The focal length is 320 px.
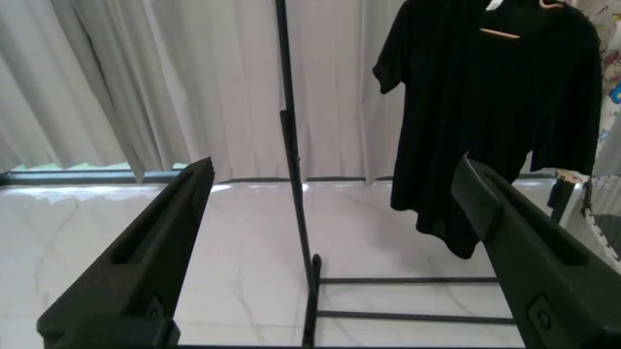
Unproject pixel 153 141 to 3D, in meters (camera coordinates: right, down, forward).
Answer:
(-0.876, -0.202, 1.773)

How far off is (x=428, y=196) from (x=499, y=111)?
318mm

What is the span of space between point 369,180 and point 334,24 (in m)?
0.818

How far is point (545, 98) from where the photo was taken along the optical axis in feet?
1.897

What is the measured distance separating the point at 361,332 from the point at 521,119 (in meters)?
0.812

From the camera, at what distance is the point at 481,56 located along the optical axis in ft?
2.076

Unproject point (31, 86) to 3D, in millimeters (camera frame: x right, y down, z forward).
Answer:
(-1497, -488, 1679)

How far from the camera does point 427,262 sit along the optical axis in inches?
50.70

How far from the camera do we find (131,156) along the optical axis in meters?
1.761

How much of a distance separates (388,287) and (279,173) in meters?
0.901

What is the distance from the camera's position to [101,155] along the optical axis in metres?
1.876

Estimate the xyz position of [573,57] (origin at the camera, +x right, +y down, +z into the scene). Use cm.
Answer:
(45.2, -20.3, 53.0)

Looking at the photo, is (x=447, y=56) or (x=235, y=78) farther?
(x=235, y=78)

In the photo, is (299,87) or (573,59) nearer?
(573,59)

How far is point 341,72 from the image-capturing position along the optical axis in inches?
59.74

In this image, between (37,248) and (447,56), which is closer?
(447,56)

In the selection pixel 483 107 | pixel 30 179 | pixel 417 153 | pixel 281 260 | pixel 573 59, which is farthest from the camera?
pixel 30 179

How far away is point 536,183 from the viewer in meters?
1.669

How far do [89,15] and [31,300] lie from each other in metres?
1.247

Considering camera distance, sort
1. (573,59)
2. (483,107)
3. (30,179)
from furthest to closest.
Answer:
(30,179) → (483,107) → (573,59)

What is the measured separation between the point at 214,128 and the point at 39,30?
931mm

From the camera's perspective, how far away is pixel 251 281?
1266 mm

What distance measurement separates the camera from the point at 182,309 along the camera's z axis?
1171mm
